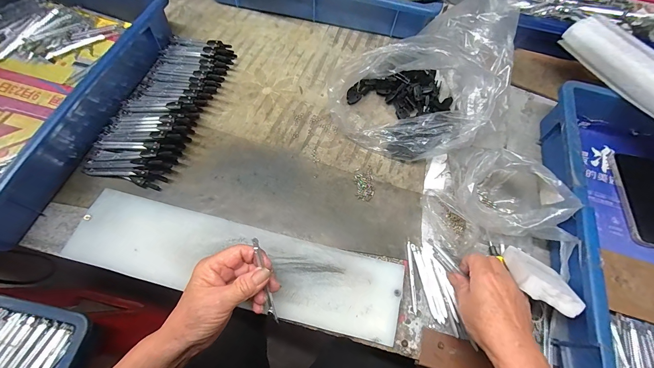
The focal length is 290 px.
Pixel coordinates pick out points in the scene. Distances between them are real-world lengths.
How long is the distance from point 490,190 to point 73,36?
69.3 cm

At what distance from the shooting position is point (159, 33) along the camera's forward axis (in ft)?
1.48

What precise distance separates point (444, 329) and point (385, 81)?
1.214 ft

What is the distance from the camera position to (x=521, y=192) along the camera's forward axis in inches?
16.13

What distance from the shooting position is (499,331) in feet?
0.90

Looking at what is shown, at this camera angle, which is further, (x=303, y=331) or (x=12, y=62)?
(x=303, y=331)

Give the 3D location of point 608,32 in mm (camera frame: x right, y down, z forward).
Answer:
(397, -214, 407)

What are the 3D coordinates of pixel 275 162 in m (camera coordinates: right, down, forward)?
(-0.076, -0.032, 0.423)

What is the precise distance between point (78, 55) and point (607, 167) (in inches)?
33.33

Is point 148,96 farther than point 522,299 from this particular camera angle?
Yes

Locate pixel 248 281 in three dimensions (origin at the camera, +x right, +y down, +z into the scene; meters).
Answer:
(-0.076, 0.095, 0.280)

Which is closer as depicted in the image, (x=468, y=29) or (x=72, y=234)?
(x=72, y=234)

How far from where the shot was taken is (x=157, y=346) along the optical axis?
0.830ft

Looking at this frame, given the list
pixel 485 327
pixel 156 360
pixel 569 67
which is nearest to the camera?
pixel 156 360

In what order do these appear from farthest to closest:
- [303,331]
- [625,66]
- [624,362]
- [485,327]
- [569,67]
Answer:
1. [303,331]
2. [569,67]
3. [625,66]
4. [624,362]
5. [485,327]

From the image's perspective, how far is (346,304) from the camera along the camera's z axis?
340 mm

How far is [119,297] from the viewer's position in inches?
29.71

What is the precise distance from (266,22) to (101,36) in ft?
0.91

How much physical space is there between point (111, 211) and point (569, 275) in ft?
1.85

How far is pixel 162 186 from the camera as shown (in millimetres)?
391

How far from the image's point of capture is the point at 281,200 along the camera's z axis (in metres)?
0.40

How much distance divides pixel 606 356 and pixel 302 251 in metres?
0.32

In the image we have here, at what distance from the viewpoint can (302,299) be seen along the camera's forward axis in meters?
0.34
